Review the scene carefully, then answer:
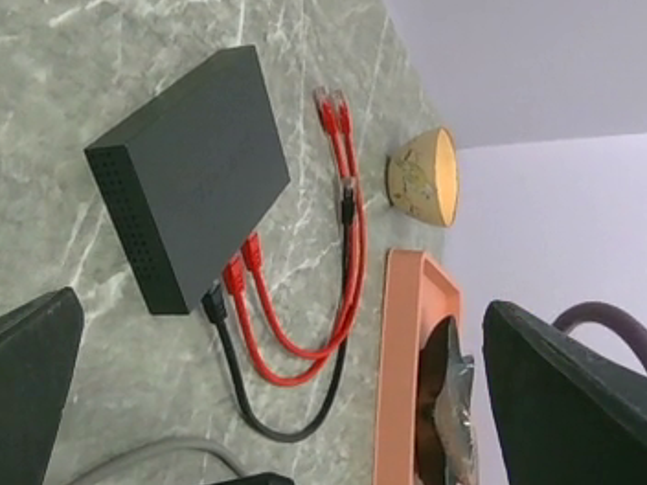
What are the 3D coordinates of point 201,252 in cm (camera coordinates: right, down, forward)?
(-6.7, 0.5, 39.4)

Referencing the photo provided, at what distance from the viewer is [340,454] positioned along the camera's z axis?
64.8 centimetres

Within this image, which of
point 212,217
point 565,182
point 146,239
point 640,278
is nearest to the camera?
point 146,239

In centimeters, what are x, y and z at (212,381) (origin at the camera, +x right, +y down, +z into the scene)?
(-6.9, 8.6, 44.8)

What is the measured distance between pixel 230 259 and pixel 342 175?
25.0 cm

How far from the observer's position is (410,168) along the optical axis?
0.78m

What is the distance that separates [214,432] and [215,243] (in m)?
0.12

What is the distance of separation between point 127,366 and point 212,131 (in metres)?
0.14

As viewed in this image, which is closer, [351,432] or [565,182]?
[351,432]

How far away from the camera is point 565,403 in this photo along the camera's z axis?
10.1cm

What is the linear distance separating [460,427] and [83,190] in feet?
1.99

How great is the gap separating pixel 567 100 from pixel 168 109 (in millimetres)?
761

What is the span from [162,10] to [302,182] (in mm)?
213

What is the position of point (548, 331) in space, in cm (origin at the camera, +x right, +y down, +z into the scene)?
(3.7, 1.5, 12.1)

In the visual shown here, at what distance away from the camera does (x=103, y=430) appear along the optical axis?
1.157 ft

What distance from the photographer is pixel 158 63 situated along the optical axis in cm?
40.5

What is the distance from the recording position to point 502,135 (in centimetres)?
110.0

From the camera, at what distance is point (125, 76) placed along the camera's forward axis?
1.238ft

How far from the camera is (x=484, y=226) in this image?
1.10 metres

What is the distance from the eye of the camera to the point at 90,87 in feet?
1.15

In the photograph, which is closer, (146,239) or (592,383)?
(592,383)

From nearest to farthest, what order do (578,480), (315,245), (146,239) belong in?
1. (578,480)
2. (146,239)
3. (315,245)

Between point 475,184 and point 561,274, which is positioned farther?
point 475,184
